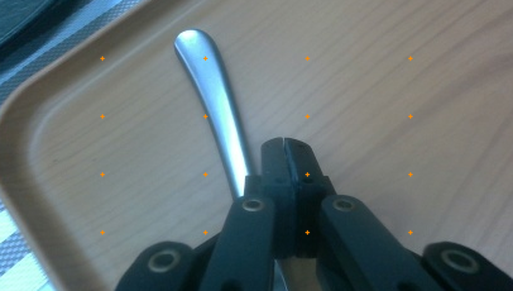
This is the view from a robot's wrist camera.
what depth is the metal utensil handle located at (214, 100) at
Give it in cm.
12.1 centimetres
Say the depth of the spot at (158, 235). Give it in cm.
11.0 centimetres
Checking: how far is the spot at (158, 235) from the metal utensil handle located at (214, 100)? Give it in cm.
6.0 centimetres
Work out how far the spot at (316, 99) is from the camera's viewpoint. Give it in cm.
12.5 centimetres
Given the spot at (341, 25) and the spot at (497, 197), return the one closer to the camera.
the spot at (497, 197)
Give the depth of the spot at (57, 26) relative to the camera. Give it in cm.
14.2 centimetres
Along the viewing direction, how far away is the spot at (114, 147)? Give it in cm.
12.0 centimetres
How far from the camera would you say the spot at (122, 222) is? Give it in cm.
11.1 centimetres
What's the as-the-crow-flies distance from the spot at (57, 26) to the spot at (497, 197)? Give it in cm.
22.1 centimetres
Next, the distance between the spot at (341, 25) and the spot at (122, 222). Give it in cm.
13.5 centimetres
